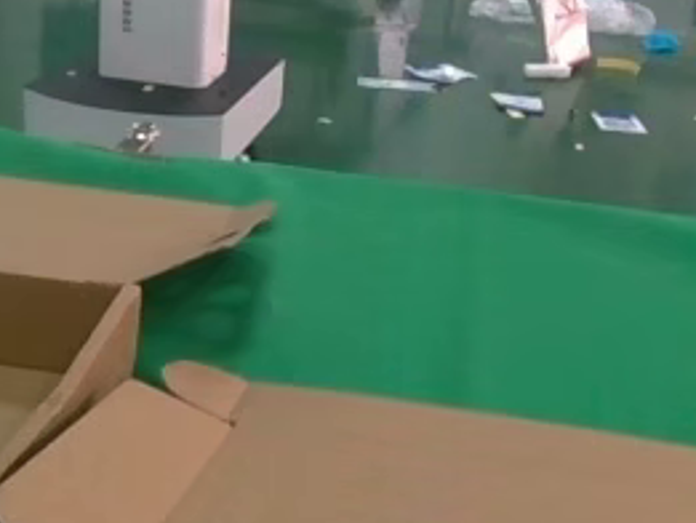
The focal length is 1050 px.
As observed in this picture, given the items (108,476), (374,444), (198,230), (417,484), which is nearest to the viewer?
(108,476)

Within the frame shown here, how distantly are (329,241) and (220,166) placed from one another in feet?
0.463

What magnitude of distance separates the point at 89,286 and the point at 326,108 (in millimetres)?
3079

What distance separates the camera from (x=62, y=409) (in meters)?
0.398

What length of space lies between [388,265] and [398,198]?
11.4 cm

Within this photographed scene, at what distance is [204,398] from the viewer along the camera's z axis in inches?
19.14

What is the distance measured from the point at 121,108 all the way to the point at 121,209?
188.3 centimetres

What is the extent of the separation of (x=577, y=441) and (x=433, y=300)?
154 mm

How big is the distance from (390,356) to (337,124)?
2.877 metres

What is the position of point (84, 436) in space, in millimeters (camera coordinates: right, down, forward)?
(-96, 63, 389)

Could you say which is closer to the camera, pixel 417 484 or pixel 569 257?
pixel 417 484

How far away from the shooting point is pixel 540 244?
2.311 ft

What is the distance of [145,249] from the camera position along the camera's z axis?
1.894ft

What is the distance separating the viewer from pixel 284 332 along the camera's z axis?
57.2cm

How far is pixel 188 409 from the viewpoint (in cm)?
45.8

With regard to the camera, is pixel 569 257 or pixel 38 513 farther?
pixel 569 257

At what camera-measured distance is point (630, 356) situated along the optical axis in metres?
0.580

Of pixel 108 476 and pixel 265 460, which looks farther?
pixel 265 460

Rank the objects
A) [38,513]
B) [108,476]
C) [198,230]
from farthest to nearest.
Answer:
[198,230] → [108,476] → [38,513]

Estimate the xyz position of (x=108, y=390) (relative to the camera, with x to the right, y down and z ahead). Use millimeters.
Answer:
(-105, 56, 463)

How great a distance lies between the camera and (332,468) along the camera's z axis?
0.435 metres

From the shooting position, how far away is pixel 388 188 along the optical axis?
77.2cm

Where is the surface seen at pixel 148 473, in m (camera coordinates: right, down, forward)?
(-0.074, 0.077, 0.394)
